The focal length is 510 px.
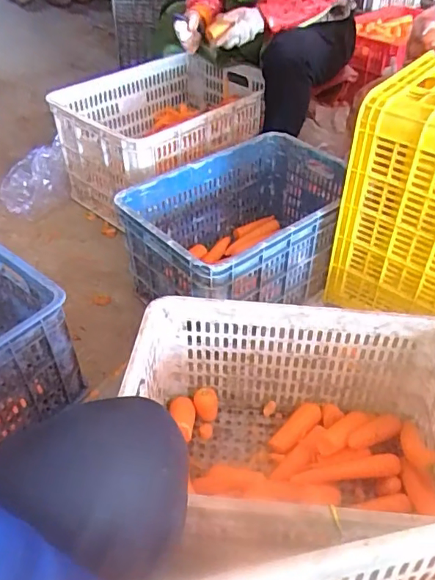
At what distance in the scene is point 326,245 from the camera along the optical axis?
3.918 ft

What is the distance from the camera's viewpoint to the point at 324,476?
2.863 ft

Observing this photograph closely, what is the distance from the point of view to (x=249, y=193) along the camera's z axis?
4.790ft

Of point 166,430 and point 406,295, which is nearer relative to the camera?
point 166,430

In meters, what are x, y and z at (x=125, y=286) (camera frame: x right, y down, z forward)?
(-0.239, -0.010, 1.340)

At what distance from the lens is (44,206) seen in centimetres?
159.3

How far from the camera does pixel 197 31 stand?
5.031ft

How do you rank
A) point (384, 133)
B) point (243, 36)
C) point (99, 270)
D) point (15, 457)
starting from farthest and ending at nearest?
point (243, 36)
point (99, 270)
point (384, 133)
point (15, 457)

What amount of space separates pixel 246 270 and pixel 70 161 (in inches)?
30.17

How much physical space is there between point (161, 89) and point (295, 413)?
1.285 m

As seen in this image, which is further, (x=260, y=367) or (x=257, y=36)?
(x=257, y=36)

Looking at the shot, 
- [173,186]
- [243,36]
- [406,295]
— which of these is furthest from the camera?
[243,36]

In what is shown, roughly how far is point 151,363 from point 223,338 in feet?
0.476

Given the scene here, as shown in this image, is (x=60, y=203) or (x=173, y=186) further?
(x=60, y=203)

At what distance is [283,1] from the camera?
1442 mm

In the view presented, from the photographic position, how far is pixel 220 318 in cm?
88.6

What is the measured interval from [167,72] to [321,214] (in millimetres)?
968

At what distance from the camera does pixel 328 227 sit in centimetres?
114.9

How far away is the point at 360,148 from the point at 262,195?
50.4cm

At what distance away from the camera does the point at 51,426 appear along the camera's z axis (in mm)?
450

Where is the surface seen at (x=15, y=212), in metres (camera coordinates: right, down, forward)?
(-0.597, -0.230, 1.529)

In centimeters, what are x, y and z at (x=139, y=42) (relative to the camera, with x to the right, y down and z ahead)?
(-34.1, -108.7, 224.4)

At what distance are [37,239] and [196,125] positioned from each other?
1.870 feet
